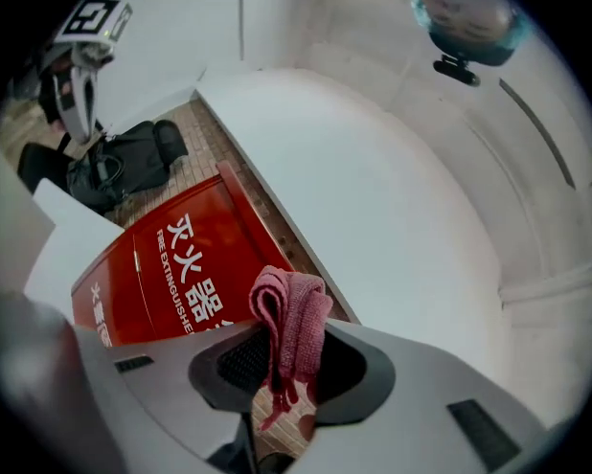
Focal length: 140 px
How far off is the red box seen at (173, 273) from whoever took this picture?
a: 71.7 cm
b: 34.2 cm
c: 16.3 cm
c
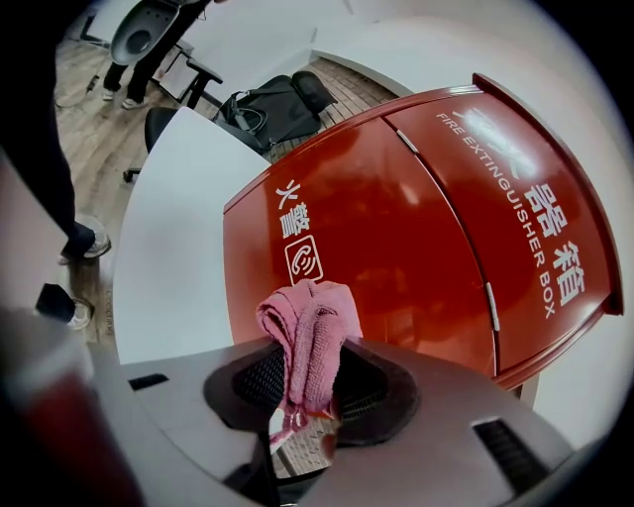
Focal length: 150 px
How far off is the pink cloth seen at (309, 332) from whoever took this picture?
a: 4.3 cm
b: 8.3 cm
b
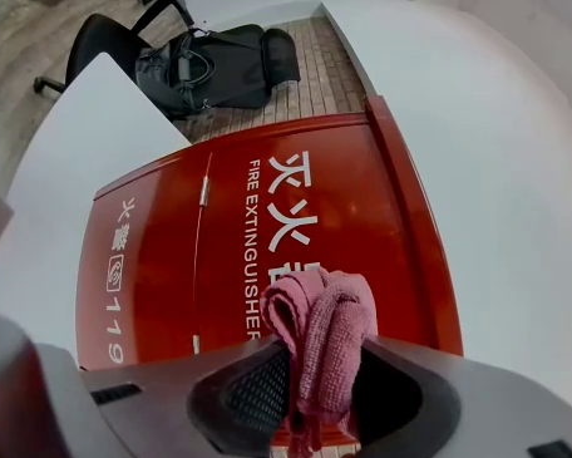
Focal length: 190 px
How far off is the box seen at (306, 206) from whoever took this picture?
a: 48.1 cm
b: 16.6 cm
c: 28.2 cm
b
